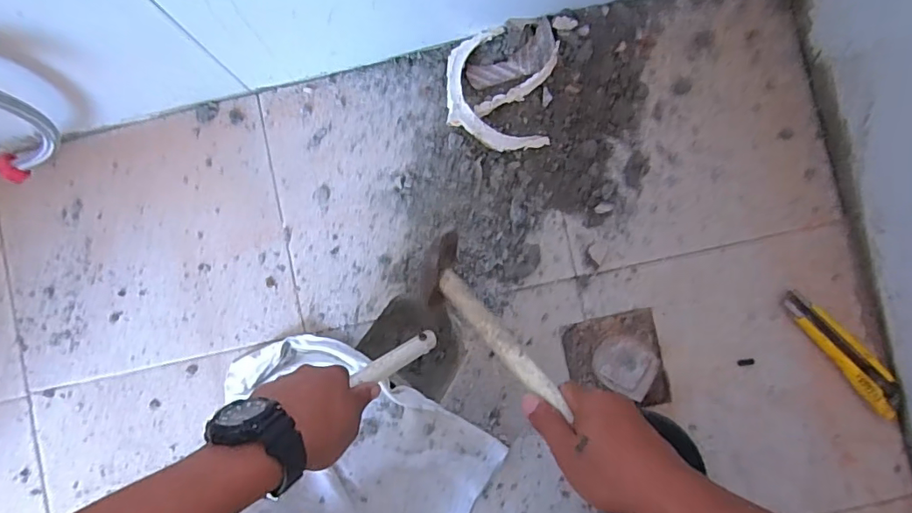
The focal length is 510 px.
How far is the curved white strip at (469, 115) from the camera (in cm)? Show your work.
Edges: (500, 26), (500, 151)
Physical size across the line of sight ≈ 13.2 cm
Size in the image = 151 - 26 = 125 px
Depth = focal length * physical size / size in the image = 510 * 13.2 / 125 = 53.9 cm
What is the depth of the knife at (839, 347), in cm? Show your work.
Edges: (784, 293), (897, 413)
Physical size across the line of sight ≈ 17.0 cm
Size in the image = sqrt((897 - 784)^2 + (413 - 293)^2) = 165 px
Depth = focal length * physical size / size in the image = 510 * 17.0 / 165 = 52.5 cm
